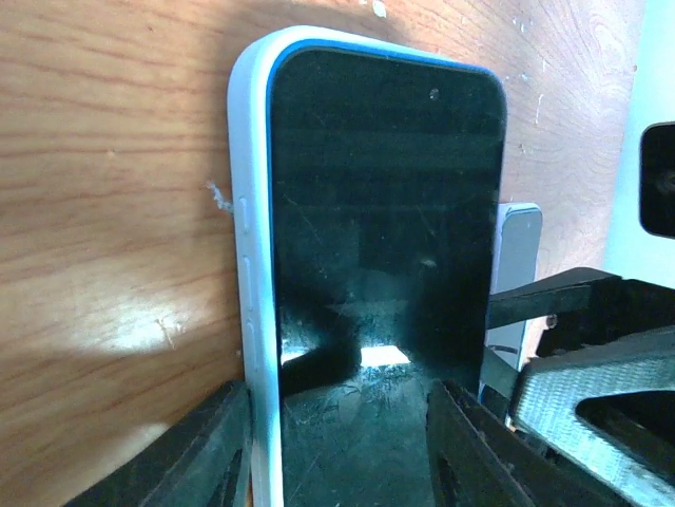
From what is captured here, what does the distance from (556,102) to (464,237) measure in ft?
0.711

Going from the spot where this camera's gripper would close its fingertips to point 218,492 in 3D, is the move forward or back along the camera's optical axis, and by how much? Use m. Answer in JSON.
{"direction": "back", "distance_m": 0.017}

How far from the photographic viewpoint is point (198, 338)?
8.6cm

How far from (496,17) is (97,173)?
0.178 meters

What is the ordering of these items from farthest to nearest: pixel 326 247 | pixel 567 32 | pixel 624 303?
pixel 567 32 > pixel 624 303 > pixel 326 247

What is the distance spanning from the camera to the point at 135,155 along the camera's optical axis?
0.070m

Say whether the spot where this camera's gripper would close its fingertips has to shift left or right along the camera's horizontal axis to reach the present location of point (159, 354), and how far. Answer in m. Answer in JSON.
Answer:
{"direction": "left", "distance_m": 0.035}

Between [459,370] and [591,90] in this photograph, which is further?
[591,90]

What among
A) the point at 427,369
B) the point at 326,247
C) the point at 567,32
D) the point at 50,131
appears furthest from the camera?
the point at 567,32

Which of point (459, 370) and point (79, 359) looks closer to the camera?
point (79, 359)

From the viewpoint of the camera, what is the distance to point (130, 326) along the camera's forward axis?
0.242 feet

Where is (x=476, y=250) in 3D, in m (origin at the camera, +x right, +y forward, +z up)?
(0.040, 0.116, 0.001)

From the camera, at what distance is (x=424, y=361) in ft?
0.373

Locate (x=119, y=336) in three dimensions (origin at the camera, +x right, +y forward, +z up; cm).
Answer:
(-3.8, 7.3, -1.4)

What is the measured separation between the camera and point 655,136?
0.149 m

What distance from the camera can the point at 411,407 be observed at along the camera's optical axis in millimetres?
114

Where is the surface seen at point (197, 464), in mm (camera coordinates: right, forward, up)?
(-21, 63, -32)

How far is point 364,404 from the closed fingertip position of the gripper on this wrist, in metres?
0.011

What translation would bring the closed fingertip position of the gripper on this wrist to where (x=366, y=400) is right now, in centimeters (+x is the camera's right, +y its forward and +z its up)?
(0.7, 0.9, -0.2)

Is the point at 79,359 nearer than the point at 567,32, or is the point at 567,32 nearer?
the point at 79,359

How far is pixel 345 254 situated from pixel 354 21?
6.3 cm

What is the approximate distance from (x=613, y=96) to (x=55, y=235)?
543mm

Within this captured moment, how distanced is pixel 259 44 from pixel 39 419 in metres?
0.073

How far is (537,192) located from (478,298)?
0.182 meters

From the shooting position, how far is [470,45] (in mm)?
161

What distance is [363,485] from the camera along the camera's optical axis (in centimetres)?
10.9

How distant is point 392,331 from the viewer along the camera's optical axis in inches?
4.10
